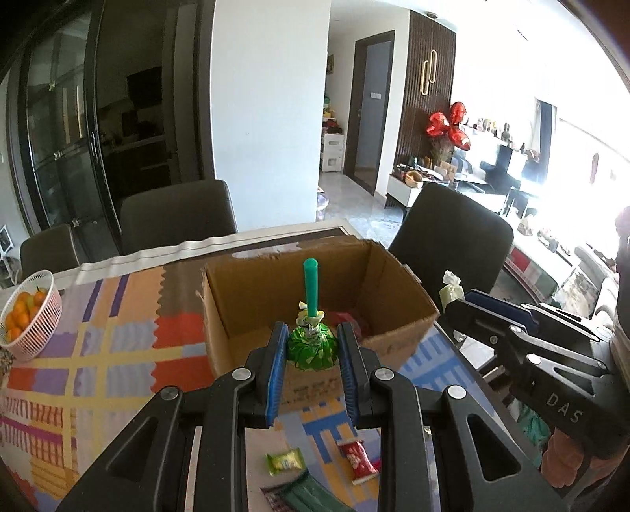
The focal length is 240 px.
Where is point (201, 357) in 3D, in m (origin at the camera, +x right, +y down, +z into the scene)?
(-0.173, 0.140, 0.330)

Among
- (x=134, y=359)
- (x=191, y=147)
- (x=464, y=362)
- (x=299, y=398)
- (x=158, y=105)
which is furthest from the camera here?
(x=158, y=105)

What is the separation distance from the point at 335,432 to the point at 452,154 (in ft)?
9.534

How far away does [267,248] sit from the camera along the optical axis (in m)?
0.569

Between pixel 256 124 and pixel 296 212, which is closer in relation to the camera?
pixel 256 124

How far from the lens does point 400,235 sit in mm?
823

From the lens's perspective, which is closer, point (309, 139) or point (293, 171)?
point (309, 139)

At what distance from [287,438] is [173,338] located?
24.6cm

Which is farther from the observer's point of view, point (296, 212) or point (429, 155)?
point (429, 155)

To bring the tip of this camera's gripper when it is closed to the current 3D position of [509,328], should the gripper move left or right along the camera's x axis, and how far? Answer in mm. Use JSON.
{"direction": "right", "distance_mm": 102}

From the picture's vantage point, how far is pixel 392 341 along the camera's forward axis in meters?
0.220

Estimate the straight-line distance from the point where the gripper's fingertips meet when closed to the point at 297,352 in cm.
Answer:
2.0

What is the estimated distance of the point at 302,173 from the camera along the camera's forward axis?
134.1 cm

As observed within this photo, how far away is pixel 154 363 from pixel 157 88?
352.2cm

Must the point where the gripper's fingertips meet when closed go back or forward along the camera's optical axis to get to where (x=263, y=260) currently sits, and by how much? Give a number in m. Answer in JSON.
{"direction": "forward", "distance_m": 0.157}

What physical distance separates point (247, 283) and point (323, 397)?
17.4 cm

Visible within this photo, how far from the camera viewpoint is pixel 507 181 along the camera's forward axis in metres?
2.476

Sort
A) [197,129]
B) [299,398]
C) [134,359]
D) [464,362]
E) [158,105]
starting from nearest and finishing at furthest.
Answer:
[299,398] < [134,359] < [464,362] < [197,129] < [158,105]

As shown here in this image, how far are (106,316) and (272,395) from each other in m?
0.501

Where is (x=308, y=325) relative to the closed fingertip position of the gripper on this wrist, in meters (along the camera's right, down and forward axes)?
(-0.001, -0.007, -0.016)

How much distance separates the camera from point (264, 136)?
44.49 inches

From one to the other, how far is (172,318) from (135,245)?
0.384 metres

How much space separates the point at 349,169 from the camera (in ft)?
11.278

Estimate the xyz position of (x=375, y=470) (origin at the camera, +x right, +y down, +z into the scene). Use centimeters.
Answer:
(7.6, 24.3, 20.7)

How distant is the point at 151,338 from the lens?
1.117ft

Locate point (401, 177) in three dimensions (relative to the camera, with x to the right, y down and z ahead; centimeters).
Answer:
(88.6, -89.7, 215.7)

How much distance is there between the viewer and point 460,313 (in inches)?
4.67
